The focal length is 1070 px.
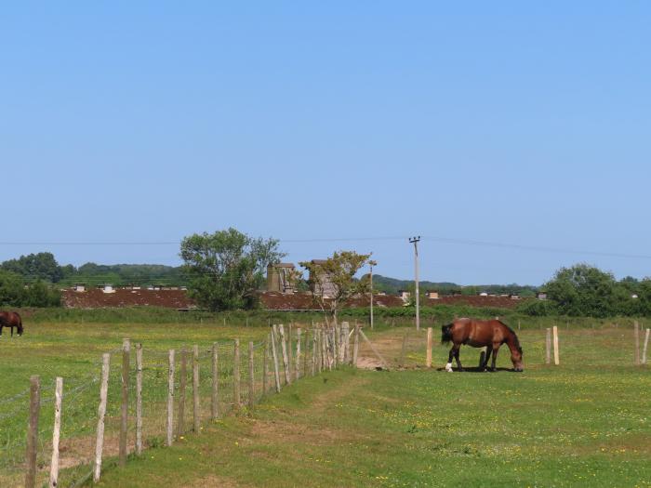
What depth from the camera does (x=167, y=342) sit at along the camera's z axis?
67500 mm

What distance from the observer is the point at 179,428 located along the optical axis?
1991 cm

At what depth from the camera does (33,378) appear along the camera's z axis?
1312cm

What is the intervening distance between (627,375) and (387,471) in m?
26.1

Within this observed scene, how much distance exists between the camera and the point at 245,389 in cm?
3047

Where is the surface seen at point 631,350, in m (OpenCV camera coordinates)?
(17.56, 6.13, 61.44)

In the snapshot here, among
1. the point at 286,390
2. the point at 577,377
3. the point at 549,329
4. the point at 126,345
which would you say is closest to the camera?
the point at 126,345

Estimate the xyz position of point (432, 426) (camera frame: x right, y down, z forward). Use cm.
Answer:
(263, 447, 2628)

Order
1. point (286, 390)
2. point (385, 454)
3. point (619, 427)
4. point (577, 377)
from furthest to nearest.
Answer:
point (577, 377)
point (286, 390)
point (619, 427)
point (385, 454)

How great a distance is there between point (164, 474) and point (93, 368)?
23730 millimetres

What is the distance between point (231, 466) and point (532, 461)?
592cm

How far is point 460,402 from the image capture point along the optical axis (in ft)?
107

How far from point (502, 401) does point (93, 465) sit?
19.7m

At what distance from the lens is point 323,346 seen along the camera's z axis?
41.2 m

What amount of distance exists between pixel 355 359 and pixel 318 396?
16259 millimetres

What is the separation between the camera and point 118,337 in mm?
72875

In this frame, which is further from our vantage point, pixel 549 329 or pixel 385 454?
pixel 549 329

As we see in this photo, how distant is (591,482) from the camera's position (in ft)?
58.6

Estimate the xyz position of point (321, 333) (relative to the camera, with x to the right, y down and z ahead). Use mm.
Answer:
(-160, 3412, 40969)

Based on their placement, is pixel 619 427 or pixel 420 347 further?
pixel 420 347

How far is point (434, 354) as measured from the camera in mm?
59594

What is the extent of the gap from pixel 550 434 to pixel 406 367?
24.1 metres
